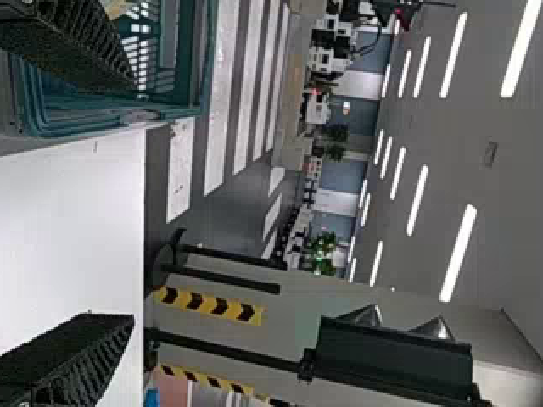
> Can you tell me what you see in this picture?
I see a large indoor space turned on its side, with a teal crate and a white surface near my black gripper fingers, a floor with white stripes, yellow and black hazard tape, and rows of long ceiling lights.
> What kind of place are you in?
A large indoor workspace with striplights
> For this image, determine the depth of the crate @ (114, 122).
1.0 feet
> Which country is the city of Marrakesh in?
Marrakesh is in Morocco.
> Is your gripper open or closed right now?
It's open.
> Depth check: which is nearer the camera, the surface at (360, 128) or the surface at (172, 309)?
the surface at (172, 309)
